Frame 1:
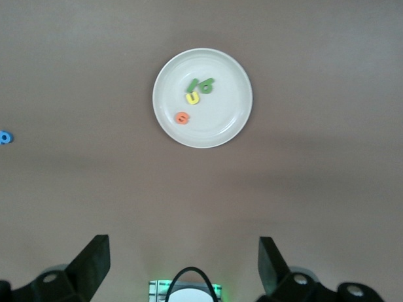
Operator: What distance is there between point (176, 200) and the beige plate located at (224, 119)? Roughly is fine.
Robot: 22 centimetres
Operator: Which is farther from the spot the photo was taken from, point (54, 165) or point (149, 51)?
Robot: Point (54, 165)
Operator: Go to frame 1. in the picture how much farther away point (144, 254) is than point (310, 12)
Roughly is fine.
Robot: 17 centimetres
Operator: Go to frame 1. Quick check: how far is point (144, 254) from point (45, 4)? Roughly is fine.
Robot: 59 centimetres
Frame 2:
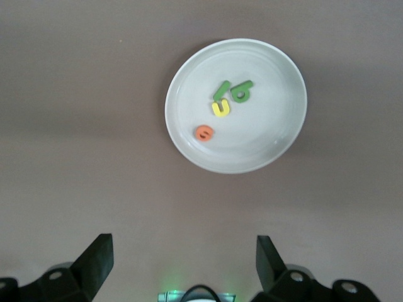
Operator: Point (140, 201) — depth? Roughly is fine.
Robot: 45 centimetres
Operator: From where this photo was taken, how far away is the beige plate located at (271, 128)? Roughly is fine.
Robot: 37 centimetres
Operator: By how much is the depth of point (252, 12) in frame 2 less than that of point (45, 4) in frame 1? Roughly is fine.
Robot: 18 centimetres
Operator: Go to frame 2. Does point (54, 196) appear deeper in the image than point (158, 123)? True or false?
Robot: True
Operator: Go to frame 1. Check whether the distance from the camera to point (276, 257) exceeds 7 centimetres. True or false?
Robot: True
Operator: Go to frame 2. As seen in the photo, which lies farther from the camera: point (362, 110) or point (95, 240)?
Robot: Point (362, 110)
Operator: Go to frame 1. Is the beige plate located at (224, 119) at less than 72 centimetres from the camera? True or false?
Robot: True
